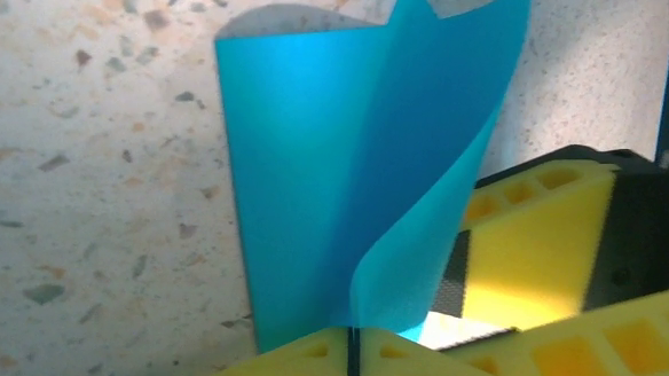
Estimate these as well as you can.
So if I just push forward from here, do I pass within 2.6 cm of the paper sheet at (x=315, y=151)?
No.
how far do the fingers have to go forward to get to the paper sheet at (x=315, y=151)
Roughly 0.6 in.
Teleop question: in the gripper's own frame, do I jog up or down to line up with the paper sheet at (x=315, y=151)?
Up.
